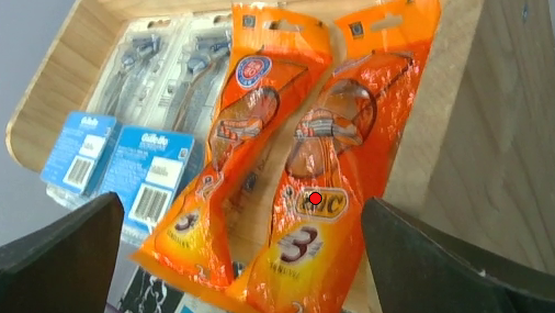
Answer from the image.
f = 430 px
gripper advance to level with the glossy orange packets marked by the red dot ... 2.9 cm.
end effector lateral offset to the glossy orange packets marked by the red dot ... Right 3.5 cm.
